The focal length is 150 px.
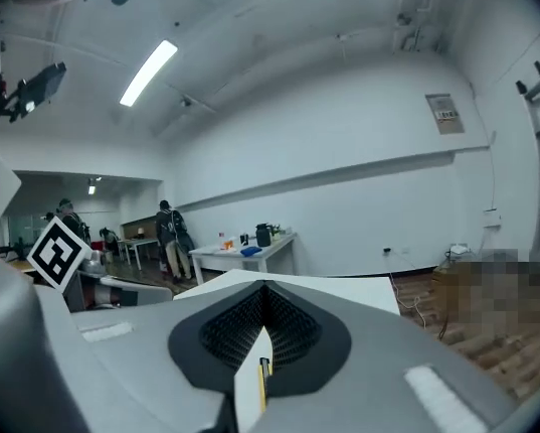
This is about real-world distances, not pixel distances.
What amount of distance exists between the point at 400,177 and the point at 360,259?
112.1 centimetres

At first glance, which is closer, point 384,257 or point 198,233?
point 384,257

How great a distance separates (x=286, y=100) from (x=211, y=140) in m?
1.562

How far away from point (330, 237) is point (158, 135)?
448.9 cm

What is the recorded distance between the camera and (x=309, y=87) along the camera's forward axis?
1706mm

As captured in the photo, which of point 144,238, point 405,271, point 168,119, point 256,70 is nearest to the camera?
point 405,271

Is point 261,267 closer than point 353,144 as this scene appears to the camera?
Yes

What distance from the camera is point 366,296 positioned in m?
0.434

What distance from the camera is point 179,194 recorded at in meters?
3.241

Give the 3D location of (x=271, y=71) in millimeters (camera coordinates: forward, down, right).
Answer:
(1872, -2319, 12)

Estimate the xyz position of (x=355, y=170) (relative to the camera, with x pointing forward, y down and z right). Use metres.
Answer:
(1.678, -0.558, 1.053)

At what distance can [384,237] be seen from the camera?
1.597 meters

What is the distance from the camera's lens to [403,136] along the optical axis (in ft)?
4.253

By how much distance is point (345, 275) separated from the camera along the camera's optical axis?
6.091 feet

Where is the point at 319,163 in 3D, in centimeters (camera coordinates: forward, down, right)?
(181.9, -67.1, 62.8)

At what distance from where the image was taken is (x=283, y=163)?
2043 mm

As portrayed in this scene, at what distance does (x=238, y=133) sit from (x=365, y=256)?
264.3 cm

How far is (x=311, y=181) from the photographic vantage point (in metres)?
1.954

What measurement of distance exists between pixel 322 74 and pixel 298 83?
0.375 meters

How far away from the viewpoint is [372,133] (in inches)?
57.75

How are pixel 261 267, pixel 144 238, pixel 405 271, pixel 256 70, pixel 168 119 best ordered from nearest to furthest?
pixel 261 267, pixel 405 271, pixel 256 70, pixel 168 119, pixel 144 238

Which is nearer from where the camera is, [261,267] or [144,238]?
[261,267]

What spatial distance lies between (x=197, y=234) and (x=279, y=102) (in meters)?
2.953
